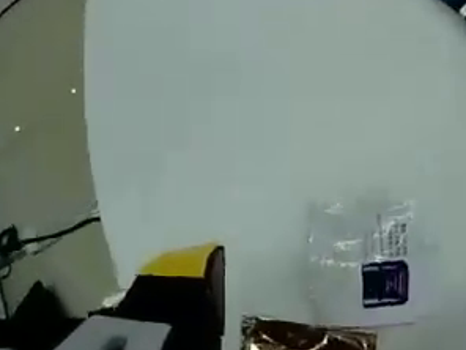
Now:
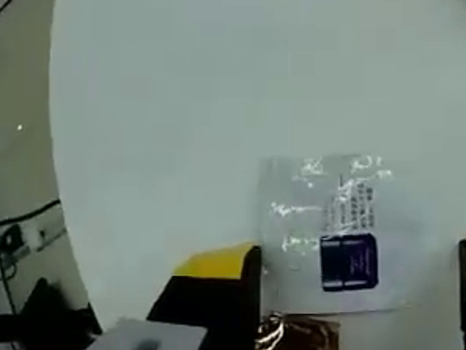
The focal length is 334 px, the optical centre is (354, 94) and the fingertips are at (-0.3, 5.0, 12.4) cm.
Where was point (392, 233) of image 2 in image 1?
[417, 256]
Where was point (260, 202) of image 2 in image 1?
[305, 231]
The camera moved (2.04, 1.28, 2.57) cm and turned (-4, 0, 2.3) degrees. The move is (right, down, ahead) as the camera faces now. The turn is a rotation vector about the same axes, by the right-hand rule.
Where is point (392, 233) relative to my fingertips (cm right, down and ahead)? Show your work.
In image 1: (417, 256)
Lens distortion: too large to triangulate
Estimated depth ≈ 12.7 cm
Right of the camera ≈ 1.5 cm
Down from the camera ≈ 5.6 cm
From the fingertips = (right, down, depth) - fingertips = (1.5, 5.6, 12.7) - (-0.3, 5.0, 12.4) = (1.8, 0.6, 0.3) cm
Would closing now pinch that exact spot? yes
